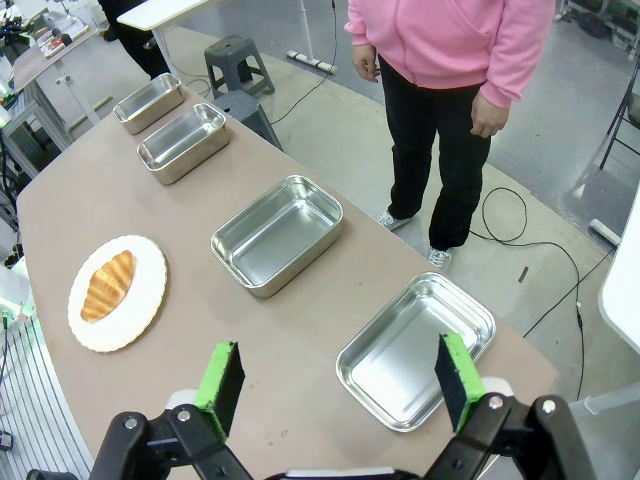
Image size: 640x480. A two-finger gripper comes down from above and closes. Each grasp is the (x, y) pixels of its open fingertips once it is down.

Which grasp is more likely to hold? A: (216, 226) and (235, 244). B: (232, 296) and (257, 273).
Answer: B

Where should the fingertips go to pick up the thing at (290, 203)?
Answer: [[223, 285], [244, 260]]

